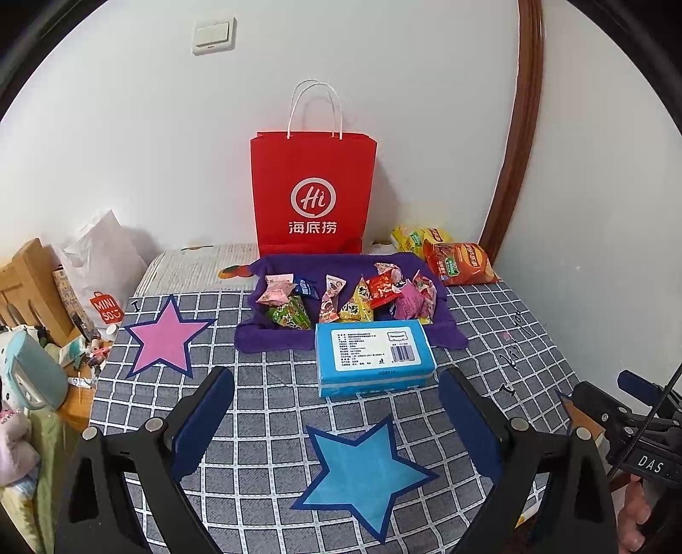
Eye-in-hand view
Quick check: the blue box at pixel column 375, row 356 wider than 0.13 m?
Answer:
no
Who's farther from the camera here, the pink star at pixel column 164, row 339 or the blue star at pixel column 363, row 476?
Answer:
pink star
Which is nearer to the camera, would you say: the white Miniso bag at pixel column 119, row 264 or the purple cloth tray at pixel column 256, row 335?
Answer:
purple cloth tray
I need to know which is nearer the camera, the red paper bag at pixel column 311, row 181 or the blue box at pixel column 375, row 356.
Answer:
blue box
